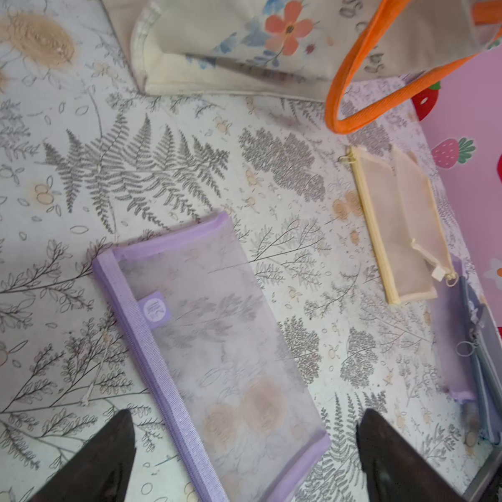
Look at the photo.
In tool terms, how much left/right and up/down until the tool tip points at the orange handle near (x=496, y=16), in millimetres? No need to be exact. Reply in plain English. 210 millimetres to the right and 154 millimetres up to line up with the orange handle near (x=496, y=16).
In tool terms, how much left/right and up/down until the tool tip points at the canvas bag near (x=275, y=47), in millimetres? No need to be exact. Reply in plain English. 22 millimetres to the right and 134 millimetres up to line up with the canvas bag near (x=275, y=47).
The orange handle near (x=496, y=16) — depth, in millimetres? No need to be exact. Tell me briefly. Maybe 240 millimetres.
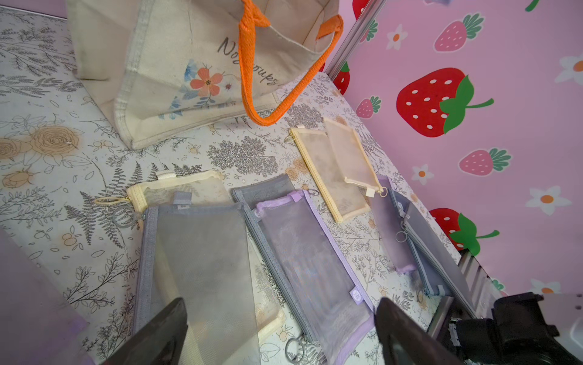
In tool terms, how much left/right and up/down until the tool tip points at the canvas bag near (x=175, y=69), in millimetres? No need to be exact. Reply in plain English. 126 millimetres to the left and 98 millimetres up to line up with the canvas bag near (x=175, y=69).
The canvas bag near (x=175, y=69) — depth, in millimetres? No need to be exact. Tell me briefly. Maybe 235 millimetres.
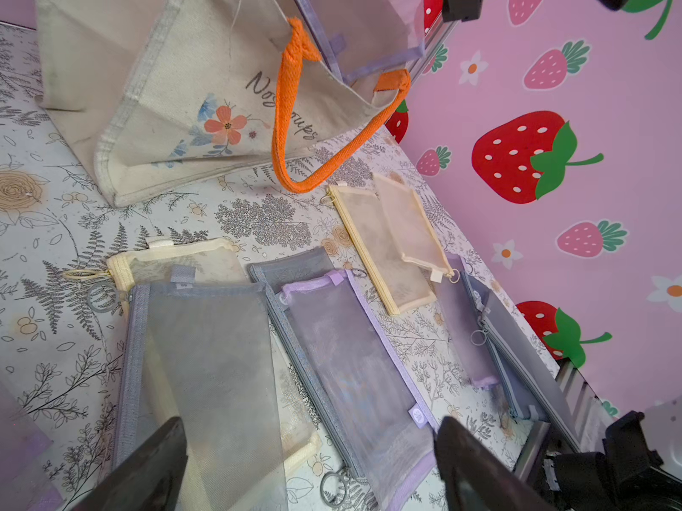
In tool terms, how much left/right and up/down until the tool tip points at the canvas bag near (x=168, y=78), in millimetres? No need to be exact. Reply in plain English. 117 millimetres to the left and 109 millimetres up to line up with the canvas bag near (x=168, y=78).
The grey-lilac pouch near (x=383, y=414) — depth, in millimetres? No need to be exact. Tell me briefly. Maybe 319 millimetres.
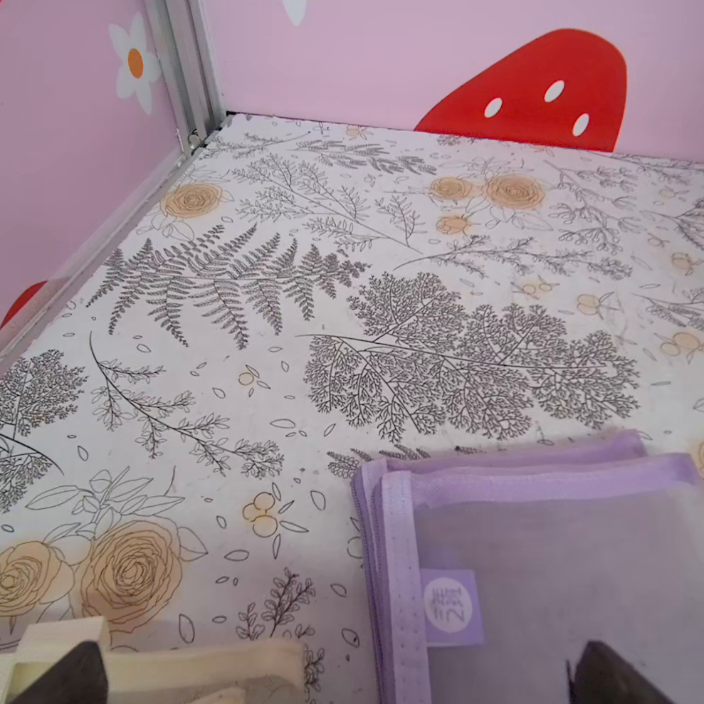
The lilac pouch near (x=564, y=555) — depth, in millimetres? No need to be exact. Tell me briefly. Maybe 170 millimetres.
